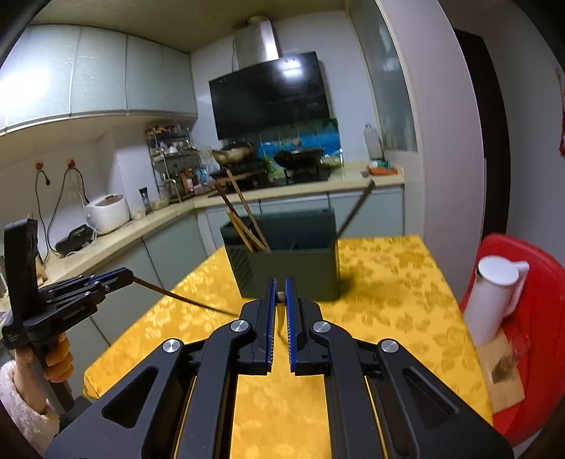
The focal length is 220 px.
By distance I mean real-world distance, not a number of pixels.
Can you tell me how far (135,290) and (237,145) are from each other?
3.378ft

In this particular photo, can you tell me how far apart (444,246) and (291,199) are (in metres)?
0.76

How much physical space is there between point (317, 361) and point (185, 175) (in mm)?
1699

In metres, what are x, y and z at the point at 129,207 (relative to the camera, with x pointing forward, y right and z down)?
(1.146, -0.969, -0.154)

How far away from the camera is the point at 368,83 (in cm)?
119.0

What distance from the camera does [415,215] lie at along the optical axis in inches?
31.33

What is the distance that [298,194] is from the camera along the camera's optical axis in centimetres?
108.1

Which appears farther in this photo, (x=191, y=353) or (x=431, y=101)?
(x=431, y=101)

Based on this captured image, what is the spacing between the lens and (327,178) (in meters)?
1.15

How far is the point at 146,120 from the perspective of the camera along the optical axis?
1.16 metres

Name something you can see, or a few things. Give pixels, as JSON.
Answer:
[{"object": "fluffy white sleeve", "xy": [21, 405]}, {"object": "red chair", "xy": [533, 353]}, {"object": "white jug", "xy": [494, 300]}]

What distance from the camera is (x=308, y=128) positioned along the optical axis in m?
1.44

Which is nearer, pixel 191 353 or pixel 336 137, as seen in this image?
pixel 191 353

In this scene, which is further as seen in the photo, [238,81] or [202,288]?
[238,81]

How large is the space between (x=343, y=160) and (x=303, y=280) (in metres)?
1.30

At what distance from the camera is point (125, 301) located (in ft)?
2.40

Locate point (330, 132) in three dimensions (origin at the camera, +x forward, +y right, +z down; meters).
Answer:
(1.409, 0.357, -0.706)

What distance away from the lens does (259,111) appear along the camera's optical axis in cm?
135.2
